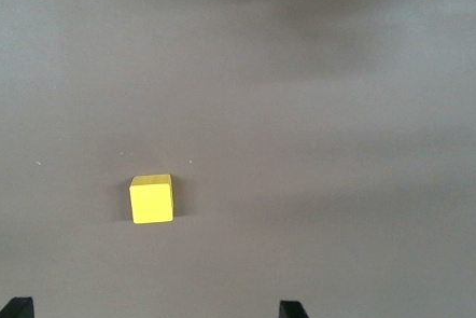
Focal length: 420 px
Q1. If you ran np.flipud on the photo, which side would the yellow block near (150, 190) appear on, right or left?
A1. left

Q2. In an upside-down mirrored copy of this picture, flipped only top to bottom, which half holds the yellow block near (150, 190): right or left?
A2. left

